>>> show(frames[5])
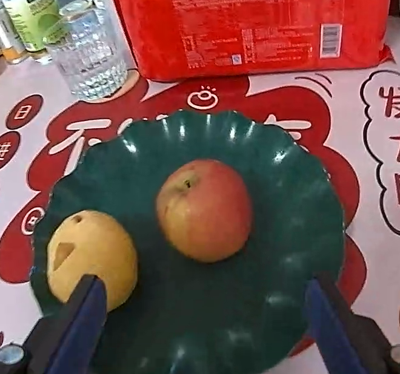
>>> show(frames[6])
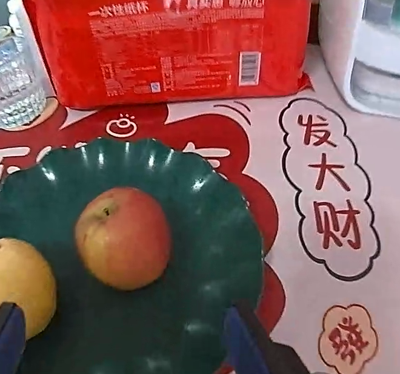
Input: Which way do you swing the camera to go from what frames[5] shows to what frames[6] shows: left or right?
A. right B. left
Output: A
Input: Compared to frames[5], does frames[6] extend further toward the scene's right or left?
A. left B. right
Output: B
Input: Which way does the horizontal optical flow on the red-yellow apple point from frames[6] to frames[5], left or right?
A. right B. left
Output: A
